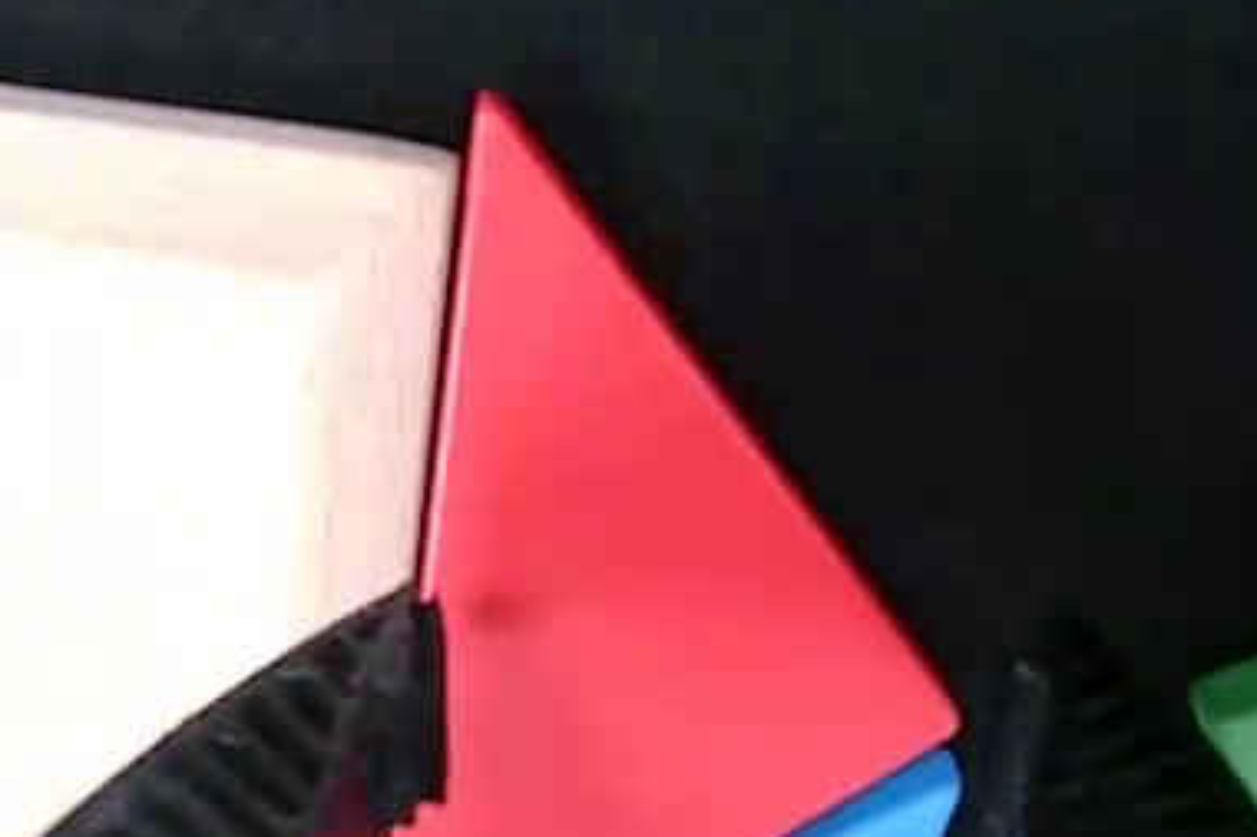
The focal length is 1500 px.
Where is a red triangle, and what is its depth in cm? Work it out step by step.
Position in the image: (587, 530)
Edge pixels: (422, 584), (909, 639)
Size in pixels = sqrt((909 - 422)^2 + (639 - 584)^2) = 490 px
Real size: about 4.5 cm
Depth = focal length * real size / size in pixels = 1500 * 4.5 / 490 = 13.8 cm
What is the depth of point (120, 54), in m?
0.12
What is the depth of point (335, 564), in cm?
13.9
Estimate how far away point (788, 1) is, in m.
0.12
